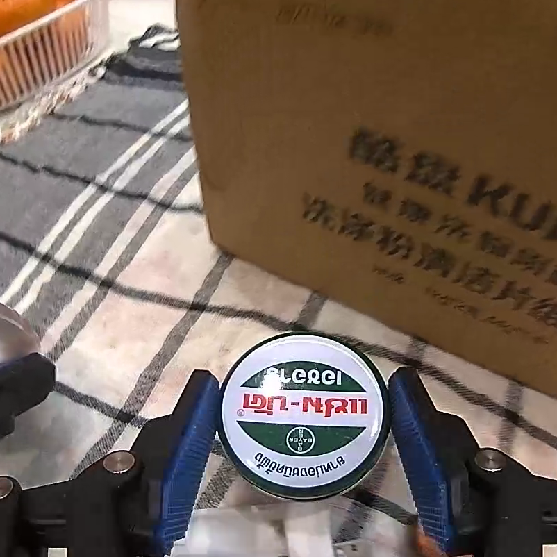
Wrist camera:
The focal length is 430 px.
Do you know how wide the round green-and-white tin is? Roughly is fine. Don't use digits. Two inches.
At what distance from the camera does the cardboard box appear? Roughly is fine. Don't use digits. Four inches.
